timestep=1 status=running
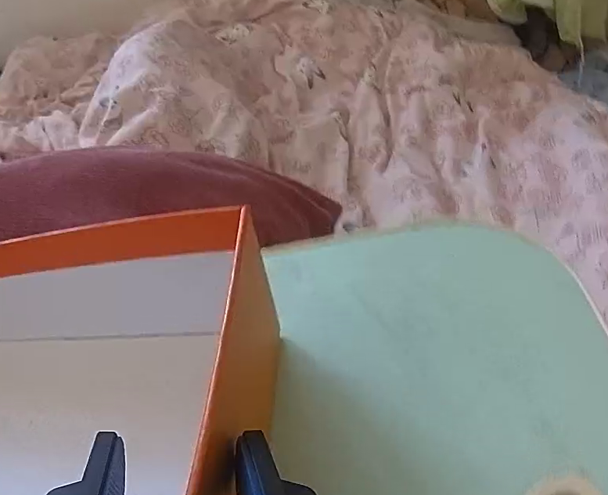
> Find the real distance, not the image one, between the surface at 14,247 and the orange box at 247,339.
12.3 centimetres
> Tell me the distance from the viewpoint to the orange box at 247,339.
15.7 centimetres
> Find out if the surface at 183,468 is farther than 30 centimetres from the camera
no
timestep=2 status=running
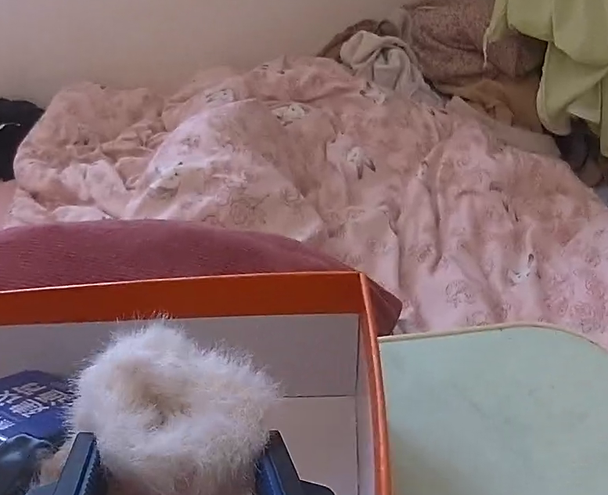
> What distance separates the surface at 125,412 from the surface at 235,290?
9.1 centimetres
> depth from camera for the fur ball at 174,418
9.9 centimetres
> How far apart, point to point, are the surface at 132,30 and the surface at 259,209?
90.9 centimetres
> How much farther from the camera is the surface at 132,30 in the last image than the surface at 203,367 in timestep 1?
96.4 centimetres
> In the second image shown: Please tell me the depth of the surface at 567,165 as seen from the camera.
86.9 centimetres
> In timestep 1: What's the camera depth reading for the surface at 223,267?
19.3 centimetres
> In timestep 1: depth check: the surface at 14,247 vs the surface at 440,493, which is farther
the surface at 14,247
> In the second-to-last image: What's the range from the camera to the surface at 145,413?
18.7 centimetres
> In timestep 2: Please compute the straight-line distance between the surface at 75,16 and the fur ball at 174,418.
137.3 centimetres
